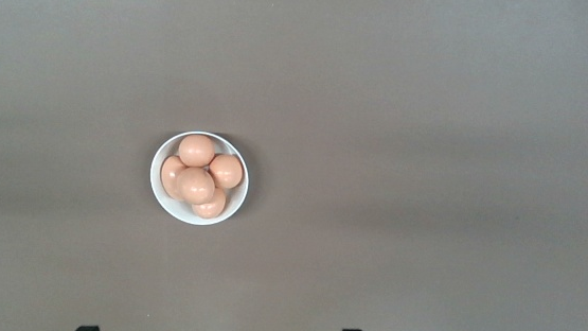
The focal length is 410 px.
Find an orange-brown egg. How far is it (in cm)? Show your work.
Pixel: (196, 186)
Opposite edges: (177, 186), (214, 186)
Span in pixels = 214 - 177 = 37 px
True span ~ 4.5 cm
Depth = focal length * true span / span in pixels = 410 * 4.5 / 37 = 49.9 cm
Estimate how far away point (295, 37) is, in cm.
47.7
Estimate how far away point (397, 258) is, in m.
0.572
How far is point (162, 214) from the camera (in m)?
0.565
